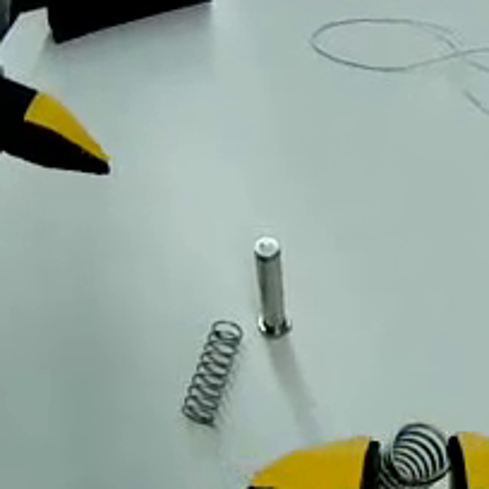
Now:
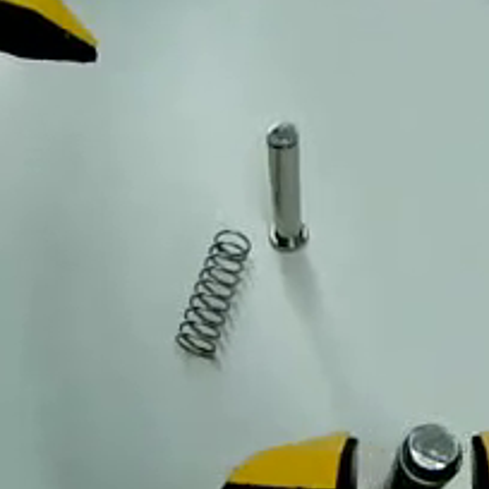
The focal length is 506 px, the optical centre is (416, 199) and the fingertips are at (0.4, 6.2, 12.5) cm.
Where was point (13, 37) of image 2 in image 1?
[34, 149]
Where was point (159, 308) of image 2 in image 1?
[166, 382]
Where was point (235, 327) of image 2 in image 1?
[231, 400]
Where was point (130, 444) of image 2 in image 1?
out of view
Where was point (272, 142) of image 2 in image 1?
[258, 254]
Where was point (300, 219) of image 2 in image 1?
[284, 313]
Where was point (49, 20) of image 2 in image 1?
[67, 139]
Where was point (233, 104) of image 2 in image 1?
[228, 193]
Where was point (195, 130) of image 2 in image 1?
[194, 225]
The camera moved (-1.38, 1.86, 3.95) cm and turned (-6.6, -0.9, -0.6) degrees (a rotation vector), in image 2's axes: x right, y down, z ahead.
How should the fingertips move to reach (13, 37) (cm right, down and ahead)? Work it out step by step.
In image 1: (34, 149)
Lens distortion: too large to triangulate
Depth: about 13.7 cm
Right of the camera: about -15.1 cm
Down from the camera: about -6.1 cm
Offset = (right, down, depth) - fingertips = (-15.1, -6.1, 13.7) - (0.4, 6.2, 12.5) = (-15.5, -12.3, 1.2) cm
Between the fingers? no
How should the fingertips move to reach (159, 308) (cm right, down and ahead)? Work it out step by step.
In image 1: (166, 382)
Lens distortion: too large to triangulate
Depth: about 18.0 cm
Right of the camera: about -10.3 cm
Down from the camera: about 4.3 cm
Offset = (right, down, depth) - fingertips = (-10.3, 4.3, 18.0) - (0.4, 6.2, 12.5) = (-10.7, -1.9, 5.5) cm
Between the fingers? no
